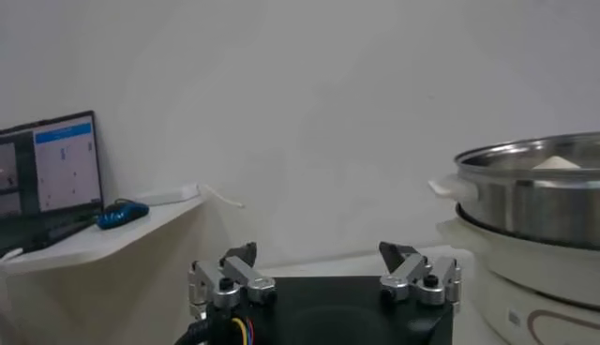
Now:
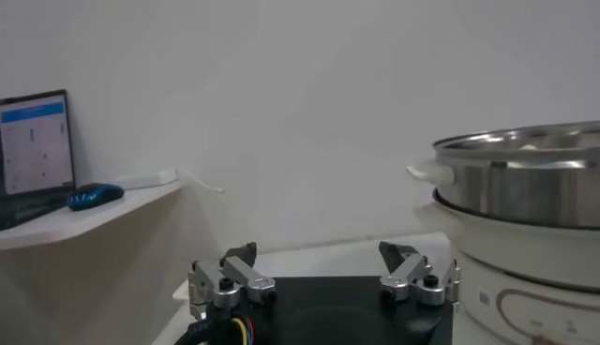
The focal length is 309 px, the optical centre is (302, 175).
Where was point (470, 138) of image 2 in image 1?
[492, 149]
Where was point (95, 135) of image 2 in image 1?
[120, 153]
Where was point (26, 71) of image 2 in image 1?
[58, 95]
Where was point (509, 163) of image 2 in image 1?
[536, 182]
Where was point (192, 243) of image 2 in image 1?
[214, 256]
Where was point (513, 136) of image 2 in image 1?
[538, 146]
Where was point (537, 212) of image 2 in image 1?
[568, 232]
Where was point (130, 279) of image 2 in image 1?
[155, 292]
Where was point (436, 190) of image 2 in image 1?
[459, 205]
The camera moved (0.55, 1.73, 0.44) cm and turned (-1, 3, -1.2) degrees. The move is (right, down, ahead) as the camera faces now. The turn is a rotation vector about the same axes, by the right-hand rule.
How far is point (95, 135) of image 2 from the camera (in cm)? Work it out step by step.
In image 1: (120, 153)
Lens distortion: small
Corrected for the turn = (120, 153) rotated by (1, -3, 1.2) degrees = (98, 143)
Parallax in y = 143 - 135 = 8 px, too small to triangulate
Estimated depth ≈ 71.8 cm
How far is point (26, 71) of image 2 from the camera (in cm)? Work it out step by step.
In image 1: (58, 95)
Lens distortion: small
Corrected for the turn = (58, 95) rotated by (1, -3, 1.2) degrees = (31, 80)
Parallax in y = 80 - 71 = 9 px, too small to triangulate
Estimated depth ≈ 70.3 cm
